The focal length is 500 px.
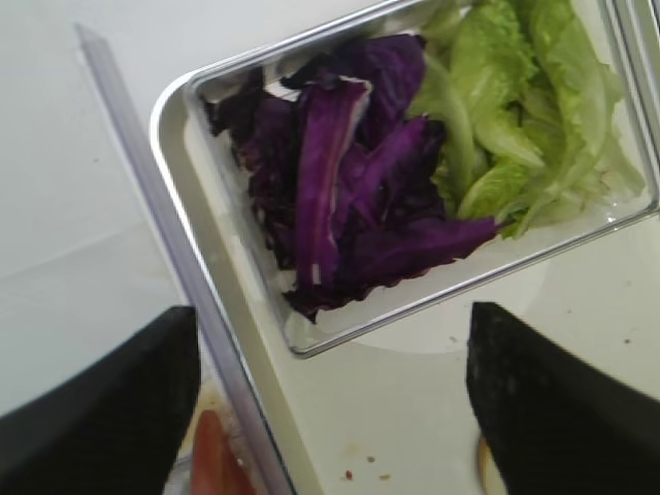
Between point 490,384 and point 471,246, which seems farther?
point 471,246

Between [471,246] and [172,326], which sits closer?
[172,326]

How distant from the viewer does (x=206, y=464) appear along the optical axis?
0.784 feet

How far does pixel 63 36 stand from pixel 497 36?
207 mm

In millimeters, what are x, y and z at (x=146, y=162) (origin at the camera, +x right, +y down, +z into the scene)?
(-96, -32, 263)

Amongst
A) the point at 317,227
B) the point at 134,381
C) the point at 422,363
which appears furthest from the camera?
the point at 422,363

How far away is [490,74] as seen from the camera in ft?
0.759

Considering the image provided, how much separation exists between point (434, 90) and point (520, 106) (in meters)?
0.041

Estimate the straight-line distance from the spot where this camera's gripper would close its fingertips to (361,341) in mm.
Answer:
166

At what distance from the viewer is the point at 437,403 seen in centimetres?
28.9

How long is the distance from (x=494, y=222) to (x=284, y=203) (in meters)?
0.103

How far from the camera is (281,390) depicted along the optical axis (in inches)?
11.08

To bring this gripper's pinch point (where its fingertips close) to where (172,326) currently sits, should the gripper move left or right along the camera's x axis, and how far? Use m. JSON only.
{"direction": "left", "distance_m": 0.033}

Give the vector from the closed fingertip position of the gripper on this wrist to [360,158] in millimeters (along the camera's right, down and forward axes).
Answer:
(13, -59, 117)

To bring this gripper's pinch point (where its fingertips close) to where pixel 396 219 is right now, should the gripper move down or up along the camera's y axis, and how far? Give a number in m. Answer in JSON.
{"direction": "up", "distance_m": 0.030}

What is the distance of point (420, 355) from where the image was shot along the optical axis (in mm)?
285

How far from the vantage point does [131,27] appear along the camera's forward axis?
10.01 inches

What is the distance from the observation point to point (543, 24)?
22.2 centimetres

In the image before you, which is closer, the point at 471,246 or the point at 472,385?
the point at 472,385

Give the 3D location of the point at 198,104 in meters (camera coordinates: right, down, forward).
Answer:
(-0.058, -0.052, 0.221)

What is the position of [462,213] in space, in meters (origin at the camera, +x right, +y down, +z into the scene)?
(0.064, -0.005, 0.246)

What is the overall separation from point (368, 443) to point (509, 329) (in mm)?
216

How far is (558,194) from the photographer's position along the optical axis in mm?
240

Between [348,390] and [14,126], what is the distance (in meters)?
0.222

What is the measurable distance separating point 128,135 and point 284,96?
0.082m

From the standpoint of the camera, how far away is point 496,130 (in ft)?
0.787

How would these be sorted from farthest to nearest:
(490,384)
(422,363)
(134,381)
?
(422,363) > (490,384) > (134,381)
